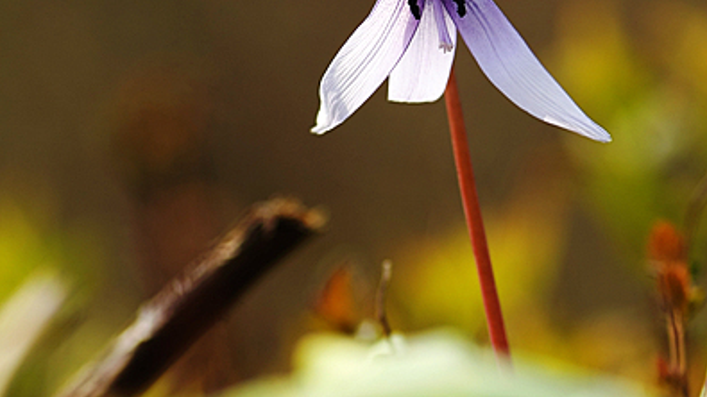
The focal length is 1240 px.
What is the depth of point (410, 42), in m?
0.233
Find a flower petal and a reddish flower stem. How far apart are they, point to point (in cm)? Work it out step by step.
Flower petal: at (369, 52), depth ≈ 22.5 cm
Reddish flower stem: at (475, 220), depth ≈ 20.9 cm
Difference in the image plane ≈ 3.4 cm
Depth difference = 22.5 - 20.9 = 1.6 cm
Distance = sqrt(difference in the image plane^2 + depth difference^2) = sqrt(3.4^2 + 1.6^2) = 3.8 cm
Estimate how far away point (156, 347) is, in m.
0.234
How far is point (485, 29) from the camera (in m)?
0.230
